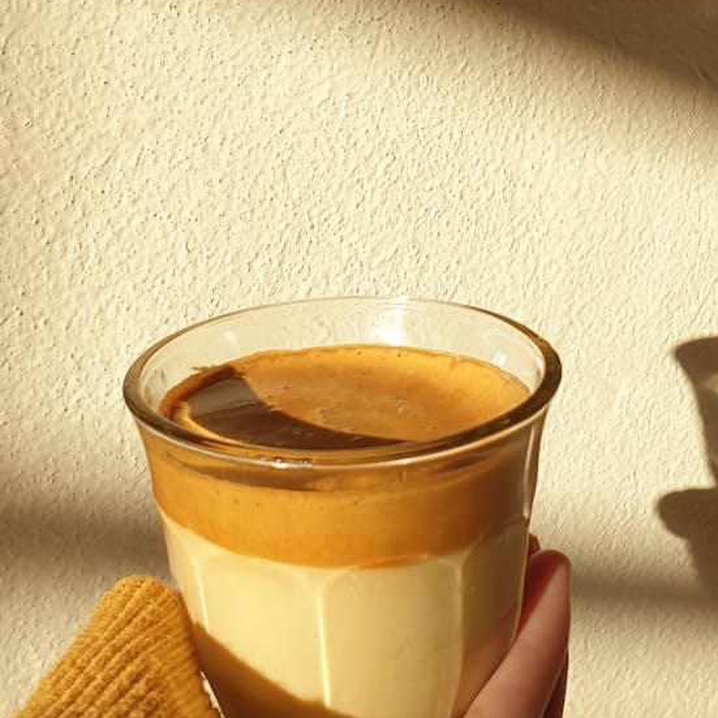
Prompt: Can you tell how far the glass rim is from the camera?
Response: 0.305 m

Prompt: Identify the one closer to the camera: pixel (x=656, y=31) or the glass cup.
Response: the glass cup

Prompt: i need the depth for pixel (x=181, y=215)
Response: 0.409 m

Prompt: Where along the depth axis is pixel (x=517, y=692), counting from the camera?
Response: 0.355 m

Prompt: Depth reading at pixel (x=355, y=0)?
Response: 0.413 m

